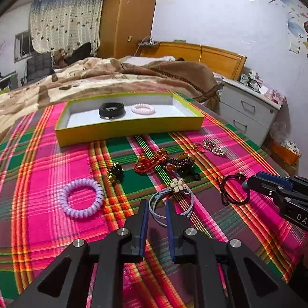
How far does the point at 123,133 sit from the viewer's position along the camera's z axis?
0.243 m

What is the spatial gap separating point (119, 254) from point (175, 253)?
29 mm

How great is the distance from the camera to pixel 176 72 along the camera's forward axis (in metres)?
0.900

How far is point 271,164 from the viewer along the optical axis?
0.802ft

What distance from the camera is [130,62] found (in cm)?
145.4

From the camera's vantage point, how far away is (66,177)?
16.7 cm

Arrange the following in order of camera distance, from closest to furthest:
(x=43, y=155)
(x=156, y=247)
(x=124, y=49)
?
(x=156, y=247) → (x=43, y=155) → (x=124, y=49)

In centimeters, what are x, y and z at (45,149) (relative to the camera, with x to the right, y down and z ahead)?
(-19.1, -1.2, 20.3)

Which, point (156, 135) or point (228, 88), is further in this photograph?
point (228, 88)

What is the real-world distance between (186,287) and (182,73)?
105.3cm

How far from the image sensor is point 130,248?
0.065 metres

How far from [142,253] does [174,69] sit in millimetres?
1076

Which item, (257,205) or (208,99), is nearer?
(257,205)

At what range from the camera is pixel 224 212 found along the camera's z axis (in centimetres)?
15.1

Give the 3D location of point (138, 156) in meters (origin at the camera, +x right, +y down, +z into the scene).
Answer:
(-0.022, 0.003, 0.213)

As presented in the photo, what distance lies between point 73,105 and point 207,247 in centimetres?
37.2

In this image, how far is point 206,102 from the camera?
813 millimetres
